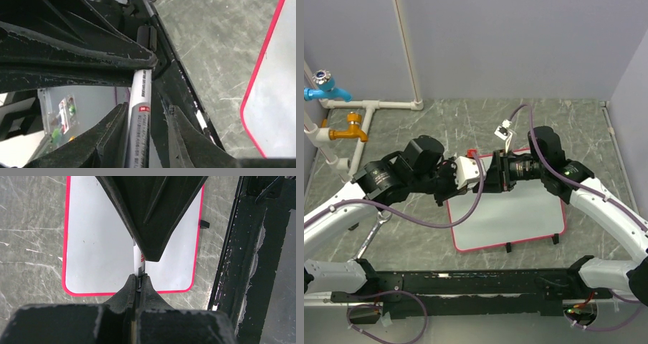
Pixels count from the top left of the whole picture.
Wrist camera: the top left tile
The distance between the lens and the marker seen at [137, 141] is 0.12 m.
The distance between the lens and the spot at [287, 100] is 0.28 m.
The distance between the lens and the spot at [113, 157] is 0.10 m.
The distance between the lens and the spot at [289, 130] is 0.29 m.
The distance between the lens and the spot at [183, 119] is 0.12 m.
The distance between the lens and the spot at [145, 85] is 0.15 m.
